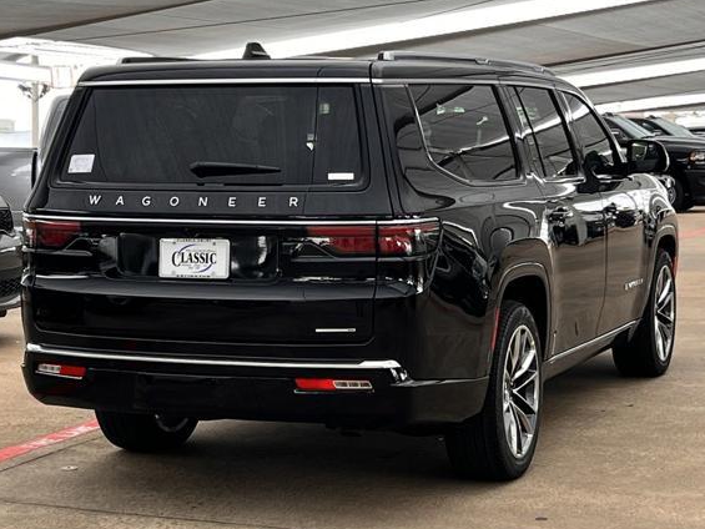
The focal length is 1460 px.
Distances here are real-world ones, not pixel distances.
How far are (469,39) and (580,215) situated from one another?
26.6 meters

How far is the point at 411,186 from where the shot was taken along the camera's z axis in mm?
5230

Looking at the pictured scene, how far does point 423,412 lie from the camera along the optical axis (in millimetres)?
5209

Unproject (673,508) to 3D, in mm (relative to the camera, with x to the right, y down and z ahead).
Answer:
(1205, 917, 5497)

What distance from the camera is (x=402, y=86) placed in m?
5.44

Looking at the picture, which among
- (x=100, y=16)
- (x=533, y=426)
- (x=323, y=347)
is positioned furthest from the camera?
(x=100, y=16)

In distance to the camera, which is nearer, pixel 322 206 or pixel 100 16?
pixel 322 206

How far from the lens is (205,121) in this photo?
17.7 ft

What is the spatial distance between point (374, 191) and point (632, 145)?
10.9 ft

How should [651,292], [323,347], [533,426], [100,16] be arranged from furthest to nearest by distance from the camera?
[100,16], [651,292], [533,426], [323,347]

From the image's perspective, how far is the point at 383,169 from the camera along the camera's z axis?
17.0ft

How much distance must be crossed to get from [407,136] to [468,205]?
15.7 inches

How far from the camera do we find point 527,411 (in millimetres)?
6137

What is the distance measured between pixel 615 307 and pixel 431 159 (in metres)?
2.27

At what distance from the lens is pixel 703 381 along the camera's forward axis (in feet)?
27.2

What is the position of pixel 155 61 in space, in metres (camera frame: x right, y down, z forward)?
(-0.77, -0.79, 5.70)

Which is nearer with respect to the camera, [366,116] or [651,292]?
[366,116]

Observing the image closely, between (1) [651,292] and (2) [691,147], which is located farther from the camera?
(2) [691,147]

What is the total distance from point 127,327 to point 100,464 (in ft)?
3.96

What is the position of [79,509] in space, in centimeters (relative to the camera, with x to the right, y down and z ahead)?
(-104, 93, 555)

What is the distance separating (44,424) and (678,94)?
63689 mm

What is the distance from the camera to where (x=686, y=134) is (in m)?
26.1

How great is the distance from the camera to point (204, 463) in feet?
20.8
